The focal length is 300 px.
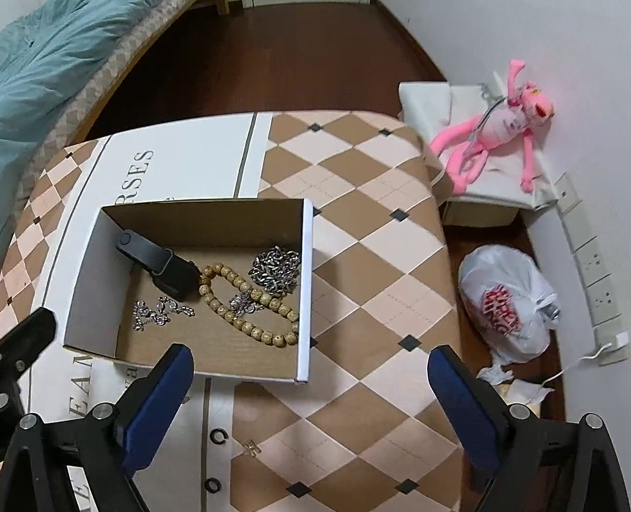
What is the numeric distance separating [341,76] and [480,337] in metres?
1.120

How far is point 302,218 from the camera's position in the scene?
222mm

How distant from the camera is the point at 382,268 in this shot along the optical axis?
25.7 cm

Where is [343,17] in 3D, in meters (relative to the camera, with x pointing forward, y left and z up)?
(1.490, -0.185, 1.530)

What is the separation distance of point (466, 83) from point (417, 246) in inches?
38.93

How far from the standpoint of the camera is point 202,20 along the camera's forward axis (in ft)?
5.081

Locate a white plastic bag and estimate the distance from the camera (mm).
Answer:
(506, 308), 500 mm

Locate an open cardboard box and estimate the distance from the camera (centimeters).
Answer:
(89, 293), 18.9 centimeters

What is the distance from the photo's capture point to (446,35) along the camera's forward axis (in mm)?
905

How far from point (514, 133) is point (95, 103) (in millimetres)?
997

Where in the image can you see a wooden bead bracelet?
(244, 303)

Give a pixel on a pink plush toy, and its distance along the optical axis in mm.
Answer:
(494, 127), 606 mm

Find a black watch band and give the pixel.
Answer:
(160,266)

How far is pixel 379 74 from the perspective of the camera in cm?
115.1

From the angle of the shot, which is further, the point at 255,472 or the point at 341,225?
the point at 341,225

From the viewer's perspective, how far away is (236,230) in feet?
0.783

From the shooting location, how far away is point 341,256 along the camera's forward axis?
26.2 cm

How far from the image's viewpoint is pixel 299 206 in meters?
0.210

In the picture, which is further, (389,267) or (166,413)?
(389,267)

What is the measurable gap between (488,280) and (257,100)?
1.006 meters

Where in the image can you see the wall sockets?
(592, 264)

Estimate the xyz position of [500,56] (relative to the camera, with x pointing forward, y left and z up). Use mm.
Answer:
(630, -556, 602)
